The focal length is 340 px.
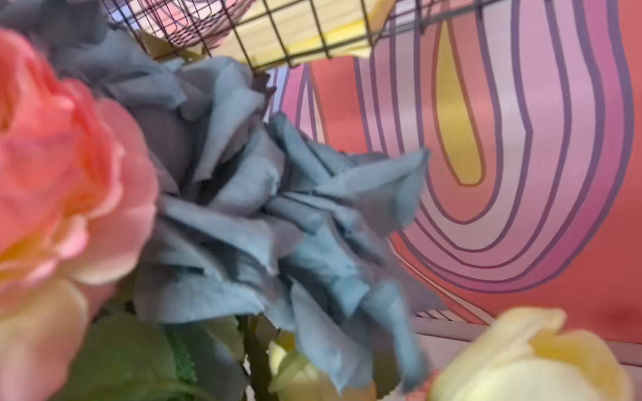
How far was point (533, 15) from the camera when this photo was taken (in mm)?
252

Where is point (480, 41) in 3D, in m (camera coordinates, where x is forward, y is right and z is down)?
(0.269, 0.110, -0.104)

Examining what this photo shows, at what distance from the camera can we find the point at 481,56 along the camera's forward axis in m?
0.275

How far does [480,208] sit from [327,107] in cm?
17.2

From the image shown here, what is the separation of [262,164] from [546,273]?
37.6 cm

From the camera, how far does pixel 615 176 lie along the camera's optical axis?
0.966 ft

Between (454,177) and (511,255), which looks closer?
(454,177)

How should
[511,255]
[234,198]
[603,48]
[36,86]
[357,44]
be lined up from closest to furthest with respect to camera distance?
1. [36,86]
2. [234,198]
3. [357,44]
4. [603,48]
5. [511,255]

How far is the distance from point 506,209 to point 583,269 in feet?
0.302

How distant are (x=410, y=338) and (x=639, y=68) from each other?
0.873ft

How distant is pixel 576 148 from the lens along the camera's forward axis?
0.956 ft

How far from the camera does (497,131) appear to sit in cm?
30.2

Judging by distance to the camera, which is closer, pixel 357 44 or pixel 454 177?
pixel 357 44

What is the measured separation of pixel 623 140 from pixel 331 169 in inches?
11.18

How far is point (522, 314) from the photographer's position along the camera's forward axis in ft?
0.291

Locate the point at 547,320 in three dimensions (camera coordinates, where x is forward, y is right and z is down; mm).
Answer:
(85, 52, 26)

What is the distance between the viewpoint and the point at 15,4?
0.071 m

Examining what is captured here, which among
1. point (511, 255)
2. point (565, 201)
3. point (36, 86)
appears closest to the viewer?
point (36, 86)

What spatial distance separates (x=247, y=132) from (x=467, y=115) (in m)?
0.260

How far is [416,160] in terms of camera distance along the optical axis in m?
0.091

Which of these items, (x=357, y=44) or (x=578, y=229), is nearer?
(x=357, y=44)

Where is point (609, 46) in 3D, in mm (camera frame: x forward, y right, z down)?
(250, 180, -89)

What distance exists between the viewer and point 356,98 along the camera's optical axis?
324 millimetres
